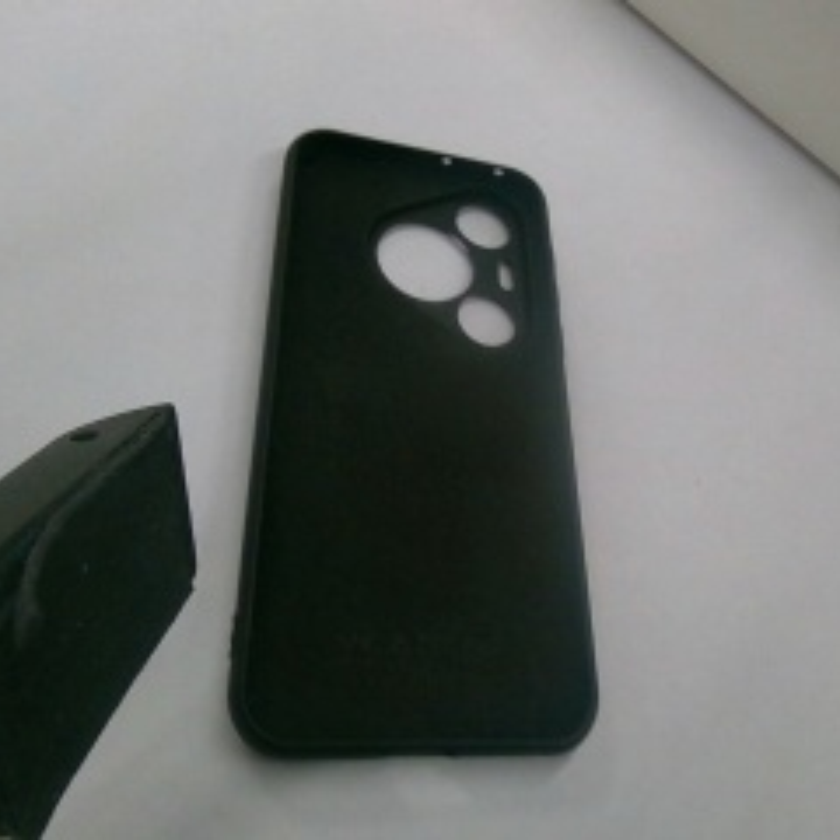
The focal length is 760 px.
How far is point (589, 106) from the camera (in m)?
0.285
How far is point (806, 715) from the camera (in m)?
0.194
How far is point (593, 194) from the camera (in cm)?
26.3
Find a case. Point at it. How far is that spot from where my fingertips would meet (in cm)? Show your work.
Where the fingertips would meet: pixel (551, 434), depth ≈ 11.2 cm
Case: pixel (418, 488), depth ≈ 18.4 cm
Ahead = object depth − fingertip depth = 18.4 − 11.2 = 7.2 cm
Right of the fingertips ≈ -2.6 cm
Down from the fingertips ≈ 1.4 cm
Total distance = √(ahead² + right² + down²) = √(7.2² + (-2.6)² + 1.4²) = 7.8 cm
